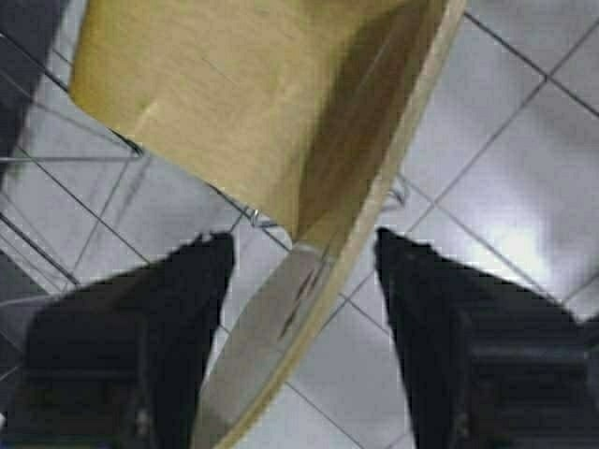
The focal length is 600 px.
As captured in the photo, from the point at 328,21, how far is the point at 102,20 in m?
0.275

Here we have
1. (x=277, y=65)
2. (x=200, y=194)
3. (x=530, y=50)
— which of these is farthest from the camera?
(x=200, y=194)

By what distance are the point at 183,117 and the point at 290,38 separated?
0.537ft

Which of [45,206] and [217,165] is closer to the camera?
[217,165]

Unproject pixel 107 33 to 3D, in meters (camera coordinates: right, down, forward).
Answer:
(-0.260, -0.212, 0.722)

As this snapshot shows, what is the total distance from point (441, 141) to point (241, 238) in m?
0.476

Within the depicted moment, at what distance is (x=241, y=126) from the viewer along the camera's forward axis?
73.5 centimetres

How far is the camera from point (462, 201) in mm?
1056

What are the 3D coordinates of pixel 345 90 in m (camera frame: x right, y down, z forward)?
(0.025, -0.138, 0.697)

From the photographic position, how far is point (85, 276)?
1.484 meters

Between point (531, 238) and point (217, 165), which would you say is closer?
point (217, 165)

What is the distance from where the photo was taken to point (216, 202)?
1.257 m

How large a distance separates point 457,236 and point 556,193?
0.612ft

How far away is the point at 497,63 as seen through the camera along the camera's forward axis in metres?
0.957

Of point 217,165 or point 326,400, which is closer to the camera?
point 217,165

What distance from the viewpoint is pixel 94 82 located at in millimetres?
740

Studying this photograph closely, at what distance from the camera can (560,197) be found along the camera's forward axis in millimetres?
990

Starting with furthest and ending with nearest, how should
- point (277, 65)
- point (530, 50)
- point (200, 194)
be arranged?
1. point (200, 194)
2. point (530, 50)
3. point (277, 65)

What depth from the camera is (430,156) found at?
41.36 inches

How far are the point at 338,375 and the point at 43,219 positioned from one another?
31.93 inches

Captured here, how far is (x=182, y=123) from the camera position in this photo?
73.8cm

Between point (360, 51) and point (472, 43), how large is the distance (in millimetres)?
361

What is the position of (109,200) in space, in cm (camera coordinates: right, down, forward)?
(-48.7, -2.0, 137.0)
